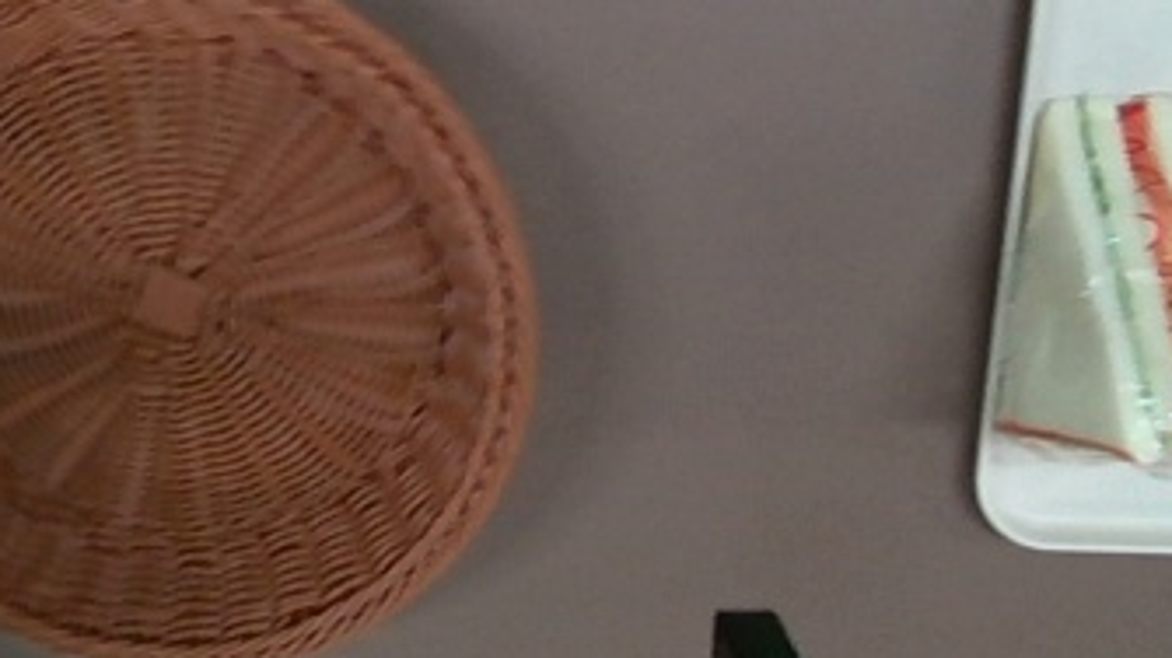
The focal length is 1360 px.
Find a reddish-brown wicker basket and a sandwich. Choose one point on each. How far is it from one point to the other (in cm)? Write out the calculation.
Reddish-brown wicker basket: pixel (155, 313), depth ~ 55.7 cm
Sandwich: pixel (1124, 292), depth ~ 52.0 cm
Difference in the image plane ~ 38.2 cm
Depth difference = 55.7 - 52.0 = 3.7 cm
Distance = sqrt(difference in the image plane**2 + depth difference**2) = sqrt(38.2**2 + 3.7**2) = 38.4 cm
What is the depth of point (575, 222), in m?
0.55
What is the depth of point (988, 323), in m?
0.56
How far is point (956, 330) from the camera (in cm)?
55.9
